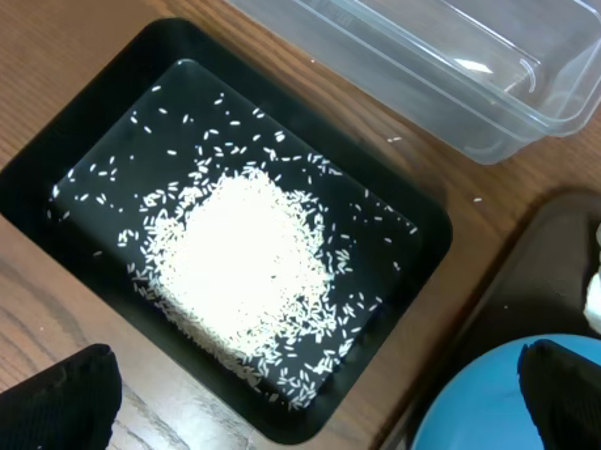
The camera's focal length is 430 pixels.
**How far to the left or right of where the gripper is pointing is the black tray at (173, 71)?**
Roughly 11.7 cm left.

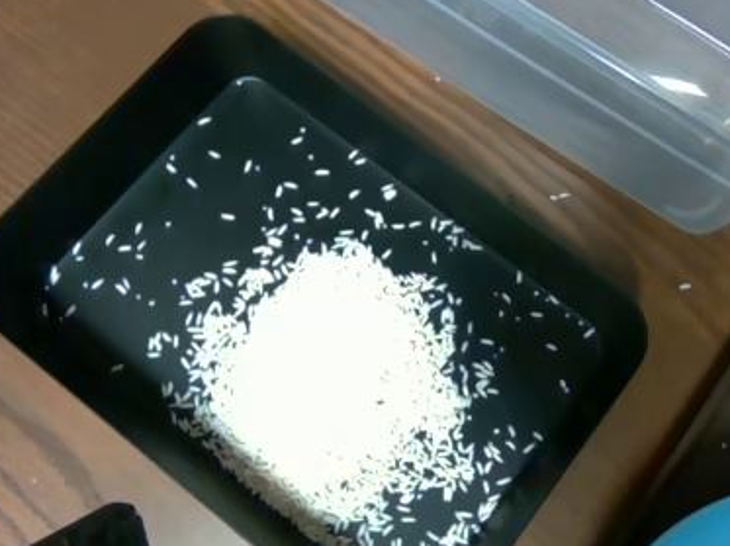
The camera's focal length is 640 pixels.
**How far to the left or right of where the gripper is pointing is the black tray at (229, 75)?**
Roughly 11.6 cm left.

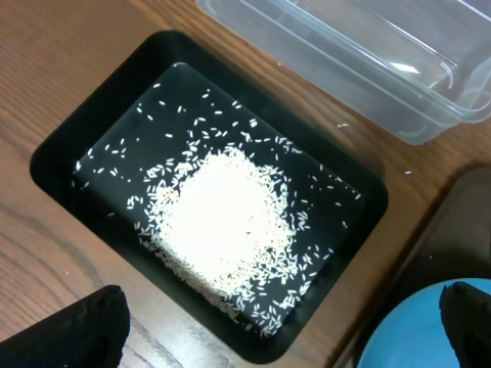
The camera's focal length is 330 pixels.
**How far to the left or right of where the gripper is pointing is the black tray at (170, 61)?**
Roughly 11.6 cm left.

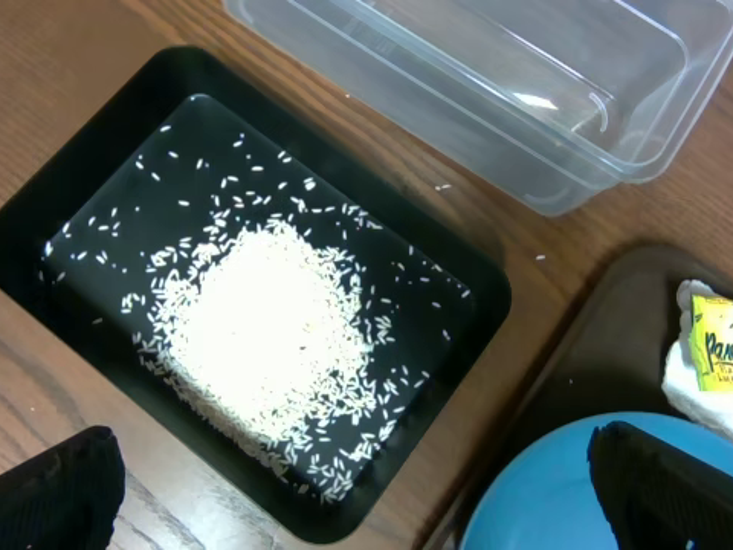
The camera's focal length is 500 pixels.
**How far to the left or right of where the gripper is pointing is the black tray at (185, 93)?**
Roughly 11.7 cm left.

